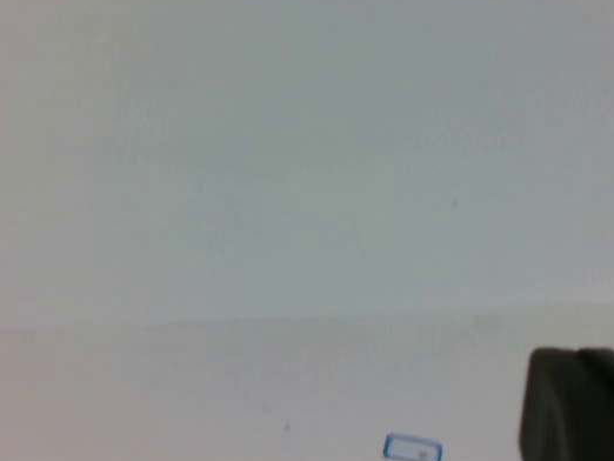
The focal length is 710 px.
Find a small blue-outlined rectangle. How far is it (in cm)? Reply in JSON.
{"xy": [413, 449], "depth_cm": 47.6}
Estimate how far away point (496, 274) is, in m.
0.628
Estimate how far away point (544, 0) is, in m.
0.538
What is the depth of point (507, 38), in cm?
54.8
